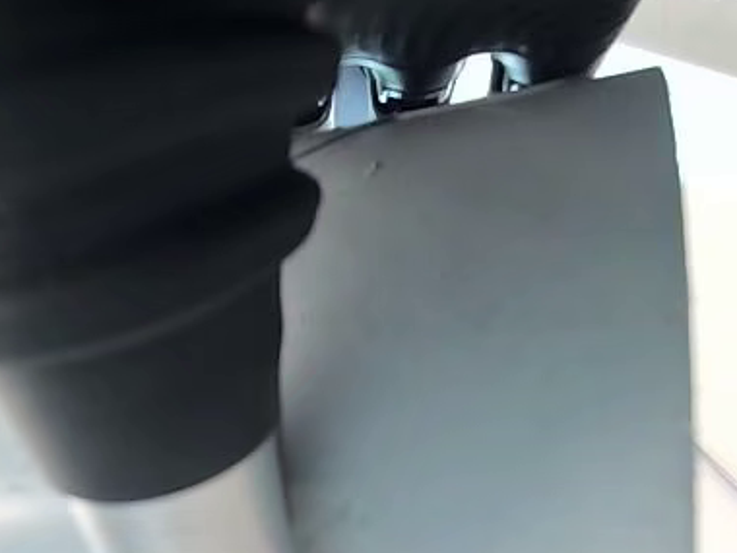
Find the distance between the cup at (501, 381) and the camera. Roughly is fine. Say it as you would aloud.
eight centimetres
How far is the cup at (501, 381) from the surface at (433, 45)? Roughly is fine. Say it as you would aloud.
four centimetres
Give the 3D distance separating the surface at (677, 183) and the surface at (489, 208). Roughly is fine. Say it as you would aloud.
two centimetres
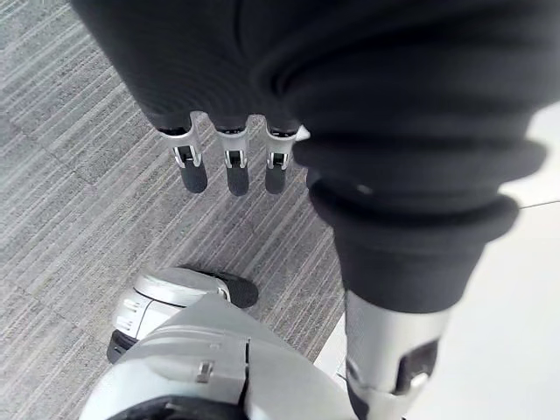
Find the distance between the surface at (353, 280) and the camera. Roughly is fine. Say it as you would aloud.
eight centimetres
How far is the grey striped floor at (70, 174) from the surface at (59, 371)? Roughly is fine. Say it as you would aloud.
thirty-five centimetres
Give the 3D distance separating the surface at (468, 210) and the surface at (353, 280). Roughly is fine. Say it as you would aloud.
three centimetres
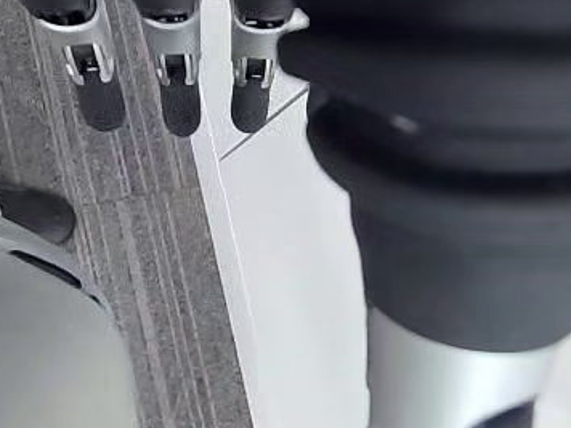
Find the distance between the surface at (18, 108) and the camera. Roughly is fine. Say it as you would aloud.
fifty-four centimetres
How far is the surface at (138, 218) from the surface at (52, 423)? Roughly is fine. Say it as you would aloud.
fifty centimetres
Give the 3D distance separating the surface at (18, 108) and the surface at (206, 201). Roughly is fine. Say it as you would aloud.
twenty-four centimetres
